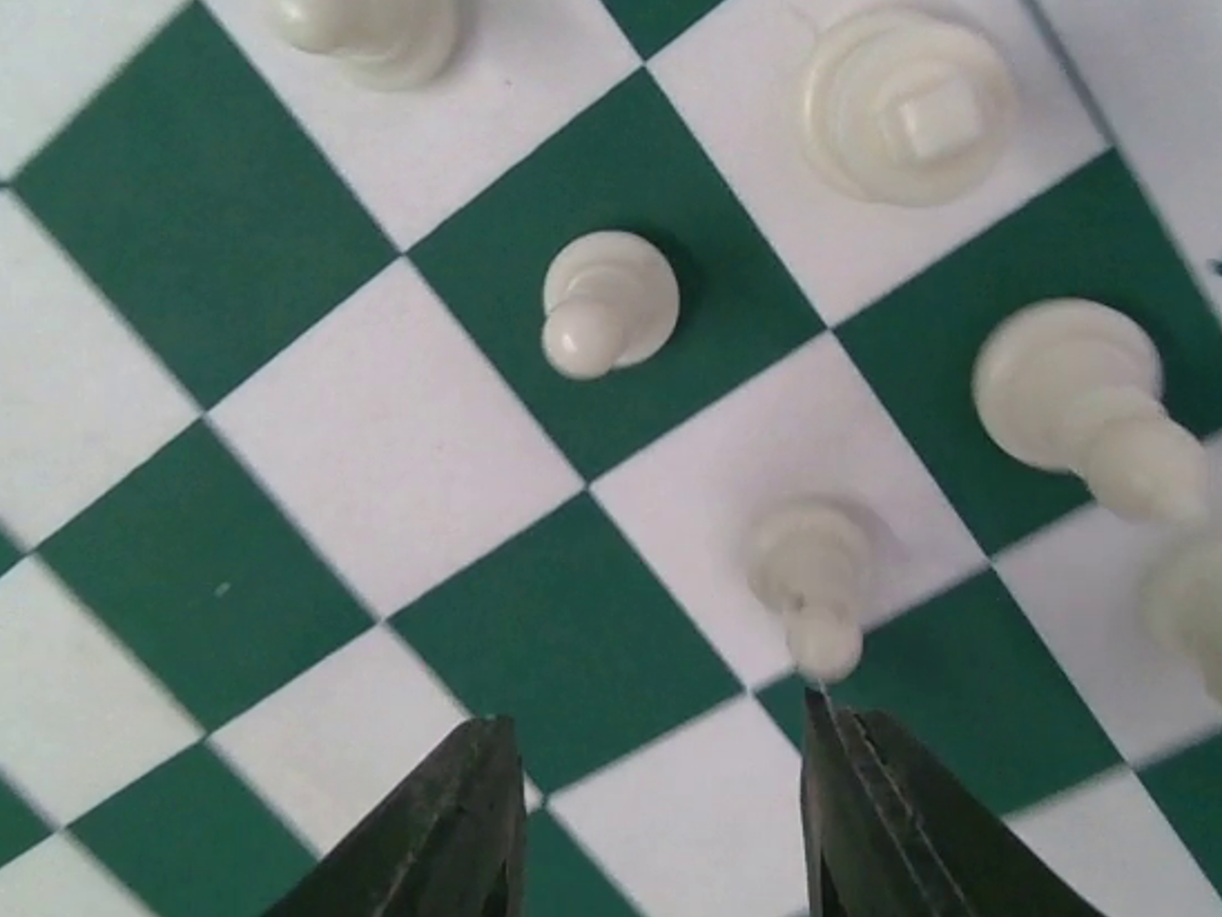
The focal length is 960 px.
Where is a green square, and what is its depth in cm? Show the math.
Position in the image: (621, 175)
Opposite edges: (525, 161), (706, 402)
Size in pixels = √((706 - 525)² + (402 - 161)²) = 301 px
Physical size ≈ 3.6 cm
Distance from the camera = focal length · physical size / size in pixels = 960 · 3.6 / 301 = 11.5 cm
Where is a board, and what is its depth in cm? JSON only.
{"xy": [188, 514], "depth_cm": 13.3}
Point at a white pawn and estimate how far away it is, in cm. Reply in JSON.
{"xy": [1069, 369], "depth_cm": 10.2}
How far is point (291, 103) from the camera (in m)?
0.112
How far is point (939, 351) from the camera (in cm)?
11.4
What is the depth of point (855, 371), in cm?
11.5
